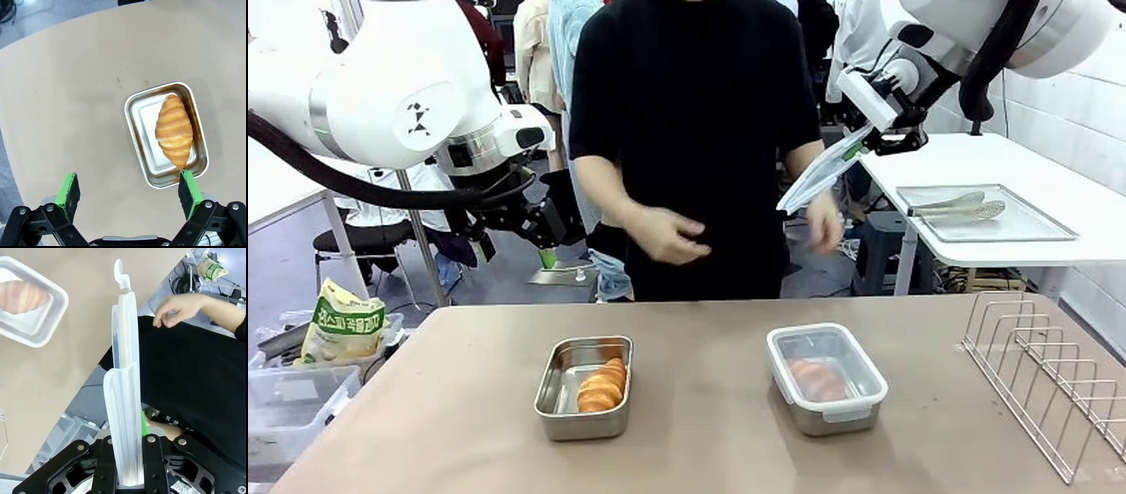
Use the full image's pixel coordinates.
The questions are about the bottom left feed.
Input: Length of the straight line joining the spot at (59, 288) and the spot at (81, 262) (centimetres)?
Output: 11.7 centimetres
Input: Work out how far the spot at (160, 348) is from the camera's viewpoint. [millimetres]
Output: 591 millimetres
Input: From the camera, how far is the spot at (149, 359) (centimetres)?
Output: 60.1 centimetres
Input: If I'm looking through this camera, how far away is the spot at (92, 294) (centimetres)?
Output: 44.7 centimetres
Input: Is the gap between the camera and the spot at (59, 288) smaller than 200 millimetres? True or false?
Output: false
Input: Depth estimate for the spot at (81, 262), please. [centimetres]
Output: 39.2 centimetres
